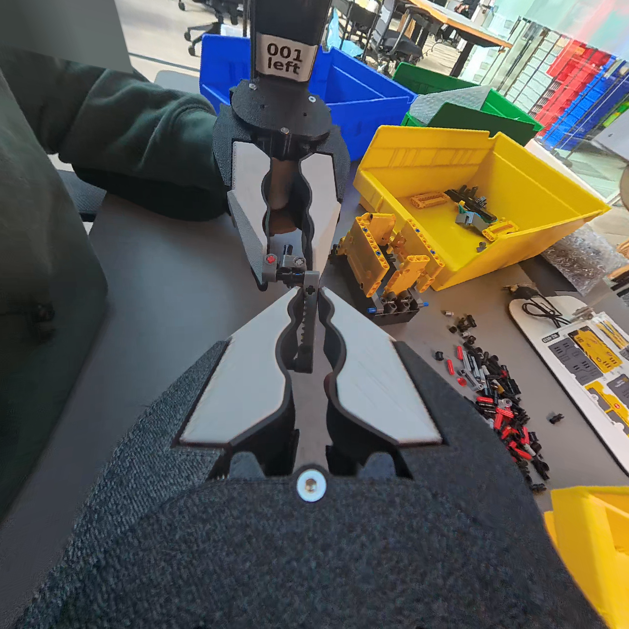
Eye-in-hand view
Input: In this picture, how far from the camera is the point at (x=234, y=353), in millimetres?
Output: 89 mm
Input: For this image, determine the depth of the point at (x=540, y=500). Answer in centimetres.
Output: 22 cm
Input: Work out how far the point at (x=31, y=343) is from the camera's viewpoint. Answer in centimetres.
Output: 17 cm
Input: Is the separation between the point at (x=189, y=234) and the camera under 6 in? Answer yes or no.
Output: no
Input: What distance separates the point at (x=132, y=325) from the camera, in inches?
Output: 9 in
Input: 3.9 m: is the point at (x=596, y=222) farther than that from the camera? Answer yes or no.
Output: no
